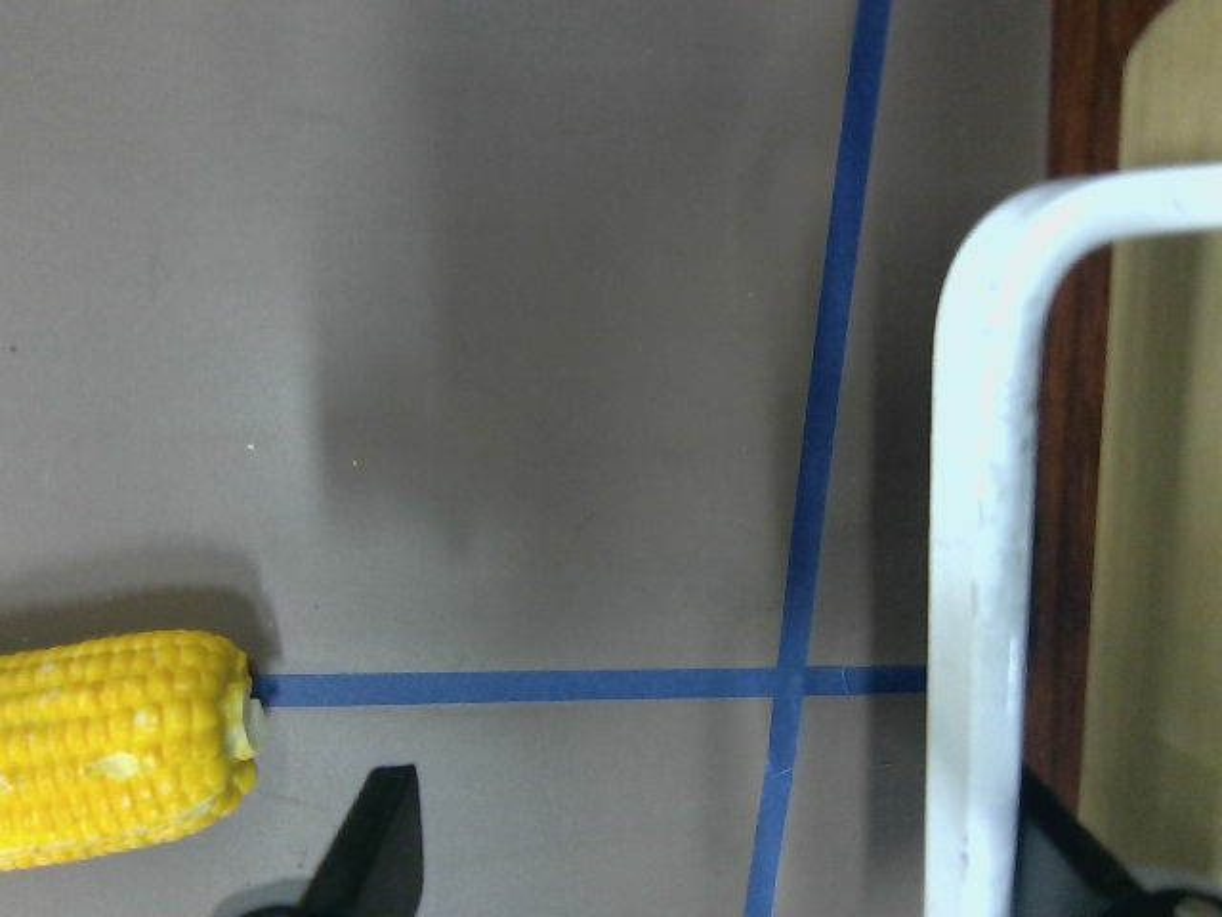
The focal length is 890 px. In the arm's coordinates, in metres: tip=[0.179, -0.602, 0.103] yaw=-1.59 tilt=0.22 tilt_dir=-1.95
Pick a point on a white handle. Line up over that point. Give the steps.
White handle: pixel (984, 554)
Where the gripper would land: (588, 593)
Gap right in the image ≈ 0.031 m
Gap up in the image ≈ 0.051 m
Image right, in the arm's axes = (cos(yaw), sin(yaw)) = (cos(-1.59), sin(-1.59)) = (-0.019, -1.000)
Image up, in the arm's axes = (-sin(yaw), cos(yaw)) = (1.000, -0.019)
Move = gap right × image right + gap up × image up = 0.031 × (-0.019, -1.000) + 0.051 × (1.000, -0.019) = (0.050, -0.032) m
New position = tip + move = (0.179, -0.602) + (0.050, -0.032) = (0.229, -0.634) m
Length of the move = √(0.050² + (-0.032)²) = 0.059 m
Already lined up (within 0.02 m)? 0.059 ≥ 0.02, so no
